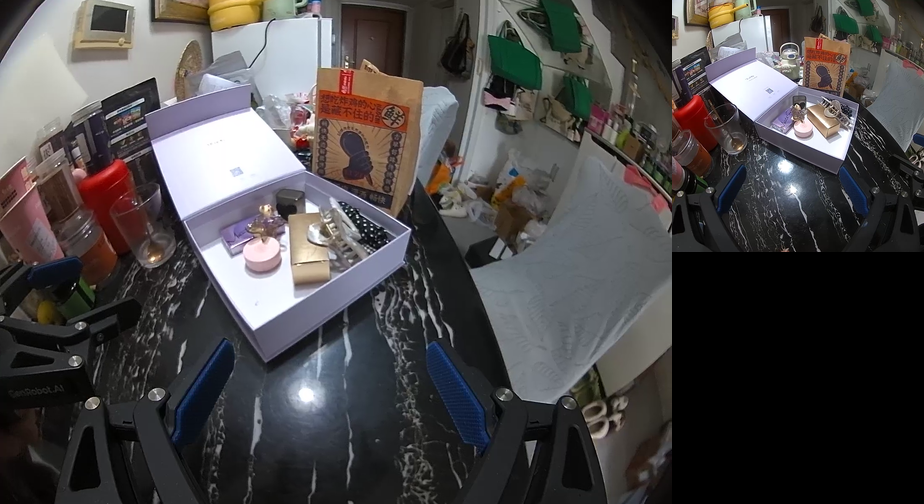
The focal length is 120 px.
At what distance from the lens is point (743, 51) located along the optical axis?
0.340 meters

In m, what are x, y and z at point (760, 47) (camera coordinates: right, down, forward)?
(-0.318, -0.683, 0.834)

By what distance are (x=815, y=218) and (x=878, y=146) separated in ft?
0.859

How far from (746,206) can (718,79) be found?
0.367 meters

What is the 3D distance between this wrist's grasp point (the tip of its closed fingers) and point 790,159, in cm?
14.8

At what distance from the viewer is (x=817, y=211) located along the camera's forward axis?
7.23 inches

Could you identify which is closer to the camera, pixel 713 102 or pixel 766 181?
pixel 766 181

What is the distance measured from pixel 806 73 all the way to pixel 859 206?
1.295ft

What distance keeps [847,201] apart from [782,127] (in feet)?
0.805

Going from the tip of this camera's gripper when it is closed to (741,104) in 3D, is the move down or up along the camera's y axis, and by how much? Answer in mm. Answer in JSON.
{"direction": "up", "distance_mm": 98}

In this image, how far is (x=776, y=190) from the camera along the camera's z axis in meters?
0.216

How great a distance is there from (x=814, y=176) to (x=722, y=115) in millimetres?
271

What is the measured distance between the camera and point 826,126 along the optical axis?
0.292 metres

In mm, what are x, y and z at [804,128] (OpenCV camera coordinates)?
(16, 7, 306)

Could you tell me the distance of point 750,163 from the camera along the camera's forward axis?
0.261m

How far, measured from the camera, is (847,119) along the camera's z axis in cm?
32.6

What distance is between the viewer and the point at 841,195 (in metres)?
0.205

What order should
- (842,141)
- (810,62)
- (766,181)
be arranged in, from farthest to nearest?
(810,62), (842,141), (766,181)

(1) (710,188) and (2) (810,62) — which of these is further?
(2) (810,62)

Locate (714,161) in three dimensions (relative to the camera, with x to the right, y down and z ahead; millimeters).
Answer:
(-225, 94, 255)

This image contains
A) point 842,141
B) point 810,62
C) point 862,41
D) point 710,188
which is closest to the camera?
point 710,188

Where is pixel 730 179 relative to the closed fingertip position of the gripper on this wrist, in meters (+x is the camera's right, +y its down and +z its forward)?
(-0.046, 0.002, -0.052)

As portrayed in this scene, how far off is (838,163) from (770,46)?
107.0 centimetres

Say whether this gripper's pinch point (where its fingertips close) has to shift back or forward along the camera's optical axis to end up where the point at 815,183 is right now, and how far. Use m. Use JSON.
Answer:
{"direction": "forward", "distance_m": 0.100}

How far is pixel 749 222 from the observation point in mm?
160

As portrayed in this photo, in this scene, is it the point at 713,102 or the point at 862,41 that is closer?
the point at 713,102

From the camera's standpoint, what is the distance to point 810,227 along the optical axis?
16.1 cm
